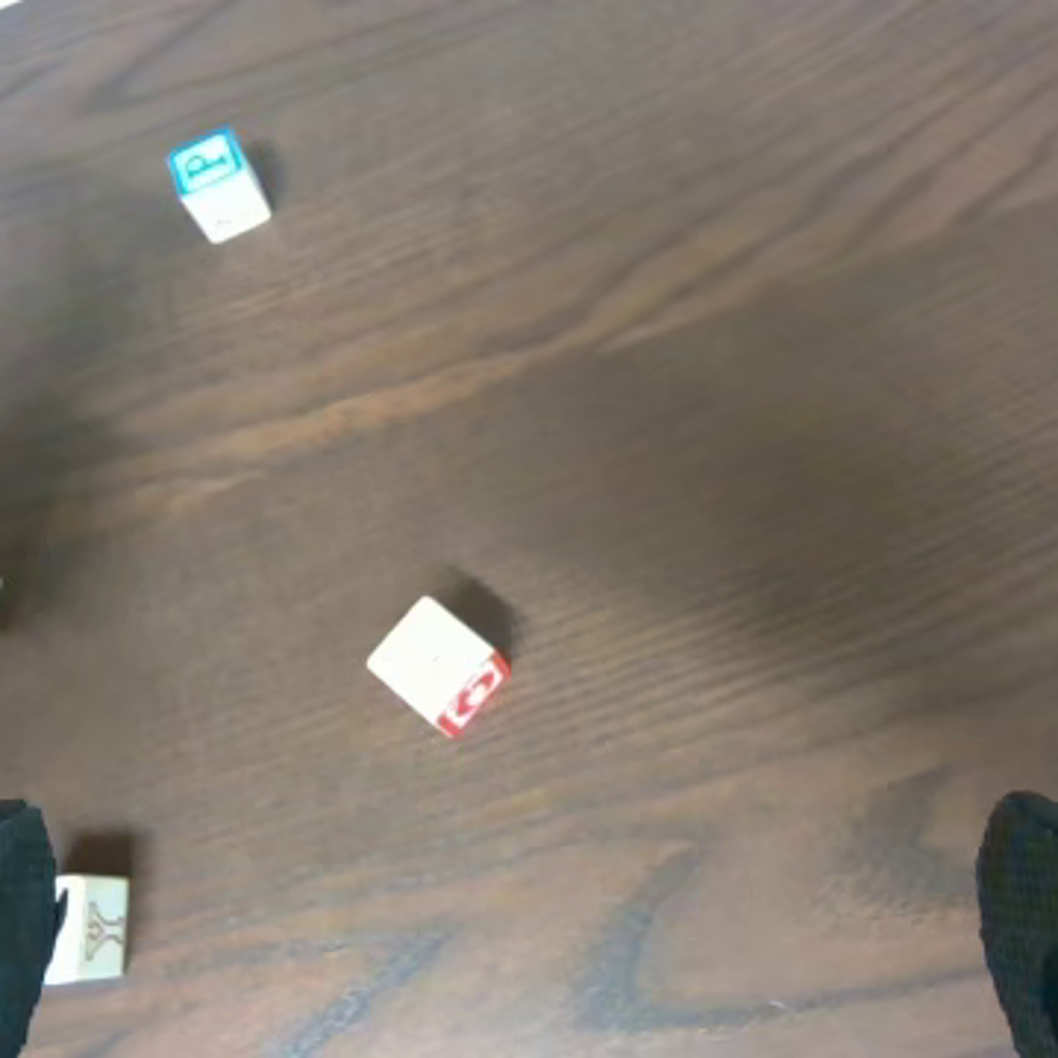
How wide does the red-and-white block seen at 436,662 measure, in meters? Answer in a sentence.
I'd estimate 0.038 m.
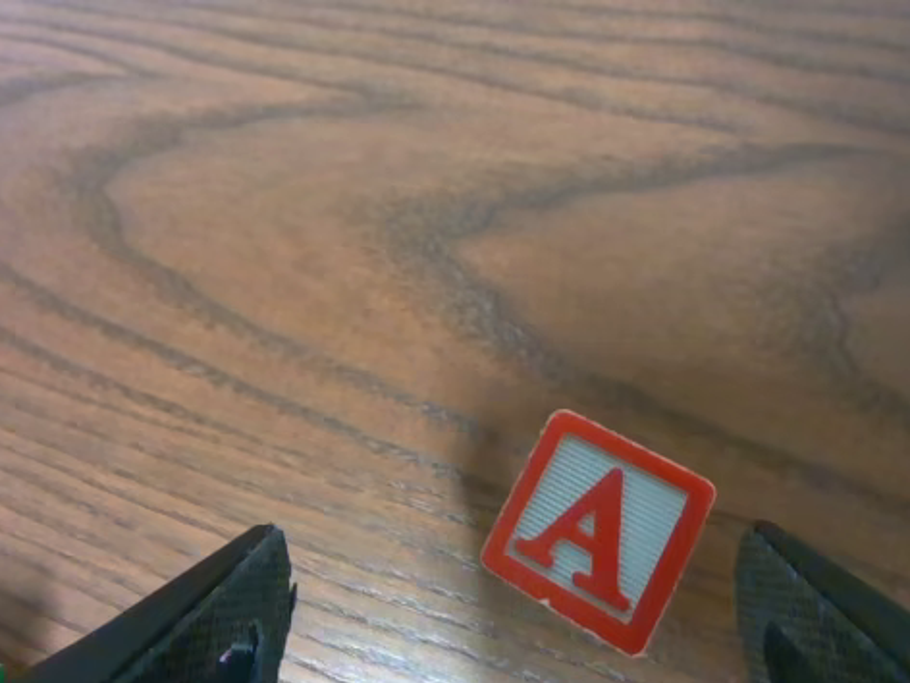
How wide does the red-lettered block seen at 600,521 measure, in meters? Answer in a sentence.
I'd estimate 0.028 m.
